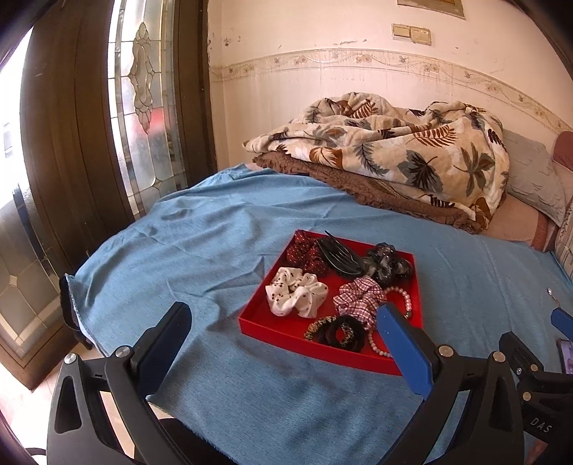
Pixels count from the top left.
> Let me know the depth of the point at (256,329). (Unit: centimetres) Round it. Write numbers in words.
twenty-five centimetres
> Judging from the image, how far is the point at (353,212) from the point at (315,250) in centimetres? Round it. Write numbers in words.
twenty-six centimetres
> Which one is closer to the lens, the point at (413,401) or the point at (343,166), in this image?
the point at (413,401)
